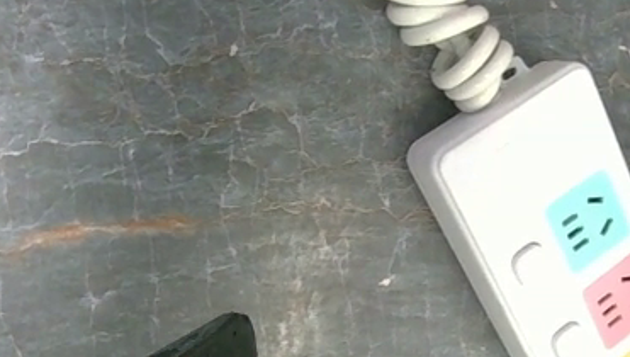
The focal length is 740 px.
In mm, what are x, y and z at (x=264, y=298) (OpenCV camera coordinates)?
(-18, 46, 288)

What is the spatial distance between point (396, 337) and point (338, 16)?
0.429 ft

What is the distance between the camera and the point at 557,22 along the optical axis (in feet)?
1.00

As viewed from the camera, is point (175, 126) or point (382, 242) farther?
point (382, 242)

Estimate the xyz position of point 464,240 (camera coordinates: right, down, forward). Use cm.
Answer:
(5.7, 2.4, 27.8)

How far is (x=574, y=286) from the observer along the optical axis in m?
0.29

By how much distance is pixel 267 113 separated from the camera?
0.28 m

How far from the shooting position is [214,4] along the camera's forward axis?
270 mm

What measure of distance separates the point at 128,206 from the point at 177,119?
1.35 inches

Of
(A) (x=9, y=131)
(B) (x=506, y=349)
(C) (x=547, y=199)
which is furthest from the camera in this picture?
(B) (x=506, y=349)

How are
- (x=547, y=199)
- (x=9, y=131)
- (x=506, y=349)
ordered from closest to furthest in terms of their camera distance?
(x=9, y=131)
(x=547, y=199)
(x=506, y=349)

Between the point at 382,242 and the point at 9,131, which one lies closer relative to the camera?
the point at 9,131

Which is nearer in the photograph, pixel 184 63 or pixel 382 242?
pixel 184 63

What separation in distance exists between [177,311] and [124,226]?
3.6 centimetres

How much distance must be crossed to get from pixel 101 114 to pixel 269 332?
98 millimetres

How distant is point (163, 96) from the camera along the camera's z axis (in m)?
0.27

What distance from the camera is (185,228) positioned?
0.28m

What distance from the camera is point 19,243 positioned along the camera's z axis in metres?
0.27

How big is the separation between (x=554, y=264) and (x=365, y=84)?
104mm

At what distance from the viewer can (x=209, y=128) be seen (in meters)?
0.28

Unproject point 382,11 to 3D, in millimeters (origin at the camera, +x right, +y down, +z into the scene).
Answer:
(27, -63, 285)

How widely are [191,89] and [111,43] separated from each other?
0.092 feet

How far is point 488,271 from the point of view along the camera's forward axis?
27.8 cm
